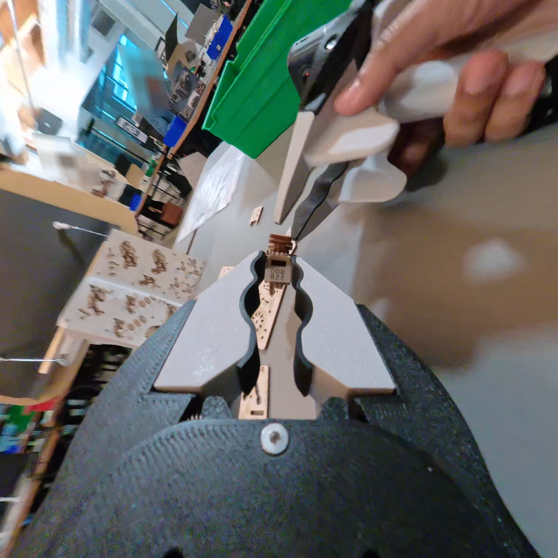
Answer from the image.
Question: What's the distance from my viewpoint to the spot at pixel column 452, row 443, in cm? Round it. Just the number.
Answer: 5

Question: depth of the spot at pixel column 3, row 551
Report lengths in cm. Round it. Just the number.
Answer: 110

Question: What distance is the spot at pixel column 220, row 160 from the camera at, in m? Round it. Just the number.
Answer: 0.65

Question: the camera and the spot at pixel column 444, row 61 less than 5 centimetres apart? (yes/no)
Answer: No.

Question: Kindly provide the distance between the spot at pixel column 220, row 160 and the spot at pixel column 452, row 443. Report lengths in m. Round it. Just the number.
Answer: 0.72

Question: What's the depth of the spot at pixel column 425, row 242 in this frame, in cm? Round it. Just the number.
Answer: 16

